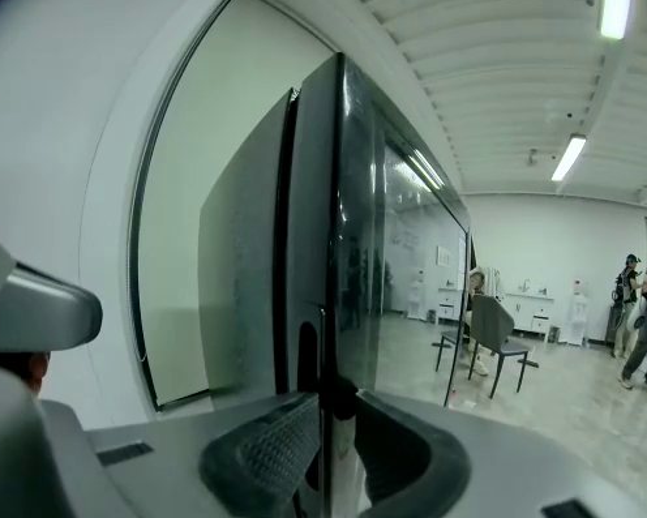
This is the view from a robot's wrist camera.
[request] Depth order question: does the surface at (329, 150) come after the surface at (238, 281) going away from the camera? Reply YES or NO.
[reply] NO
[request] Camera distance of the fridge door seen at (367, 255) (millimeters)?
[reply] 104
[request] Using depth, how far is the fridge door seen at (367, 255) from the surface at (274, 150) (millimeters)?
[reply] 95
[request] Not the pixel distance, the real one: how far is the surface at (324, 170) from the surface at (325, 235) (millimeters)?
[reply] 36
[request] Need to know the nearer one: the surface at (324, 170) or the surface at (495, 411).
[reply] surface at (324, 170)
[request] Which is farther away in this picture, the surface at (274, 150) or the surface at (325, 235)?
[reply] surface at (274, 150)
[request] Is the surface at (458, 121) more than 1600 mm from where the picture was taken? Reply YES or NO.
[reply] YES
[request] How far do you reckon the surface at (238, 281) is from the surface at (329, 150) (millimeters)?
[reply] 117
